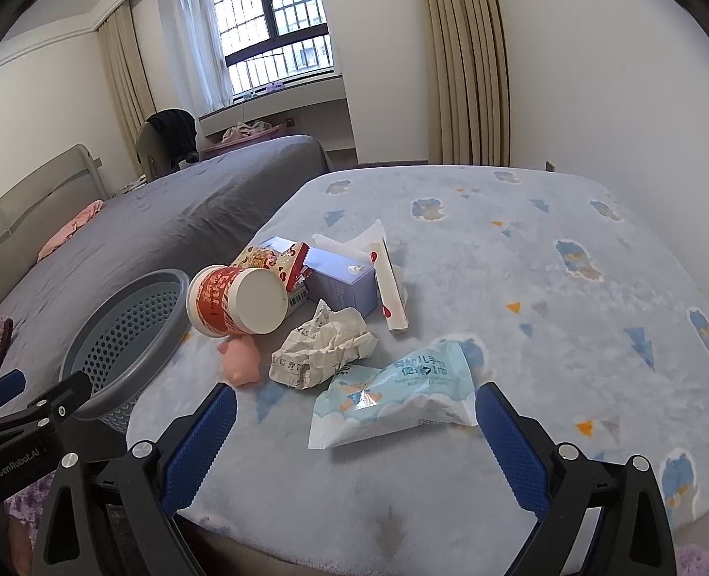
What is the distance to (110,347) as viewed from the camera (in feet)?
1.270

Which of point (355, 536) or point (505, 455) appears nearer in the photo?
point (505, 455)

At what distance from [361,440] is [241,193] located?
752 millimetres

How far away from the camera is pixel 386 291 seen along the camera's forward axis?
256mm

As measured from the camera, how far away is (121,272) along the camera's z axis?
458 mm

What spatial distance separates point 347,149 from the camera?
8.245 feet

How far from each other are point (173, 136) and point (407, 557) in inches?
91.88

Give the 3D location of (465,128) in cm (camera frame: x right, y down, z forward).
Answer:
(68.1, -100.5, 157.1)

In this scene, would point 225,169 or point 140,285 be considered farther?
point 225,169

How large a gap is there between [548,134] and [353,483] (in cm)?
143.0

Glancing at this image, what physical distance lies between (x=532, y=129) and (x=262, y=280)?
156.2cm

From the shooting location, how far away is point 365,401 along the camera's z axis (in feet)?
0.563

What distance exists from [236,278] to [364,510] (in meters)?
0.191

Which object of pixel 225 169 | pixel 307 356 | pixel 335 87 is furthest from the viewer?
pixel 335 87

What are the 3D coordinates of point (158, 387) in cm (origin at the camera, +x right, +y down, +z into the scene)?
(-20.0, 9.6, 24.2)

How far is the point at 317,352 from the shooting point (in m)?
0.195

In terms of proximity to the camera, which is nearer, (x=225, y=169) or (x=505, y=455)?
(x=505, y=455)

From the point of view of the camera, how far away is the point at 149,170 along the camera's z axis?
1.637 meters

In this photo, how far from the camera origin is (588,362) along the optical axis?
18.9cm

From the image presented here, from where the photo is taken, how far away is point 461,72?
1.342 metres

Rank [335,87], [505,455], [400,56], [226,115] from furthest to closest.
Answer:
1. [226,115]
2. [335,87]
3. [400,56]
4. [505,455]

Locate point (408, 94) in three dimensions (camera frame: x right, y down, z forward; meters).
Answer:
(0.344, -1.276, 1.639)

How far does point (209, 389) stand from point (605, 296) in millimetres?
413
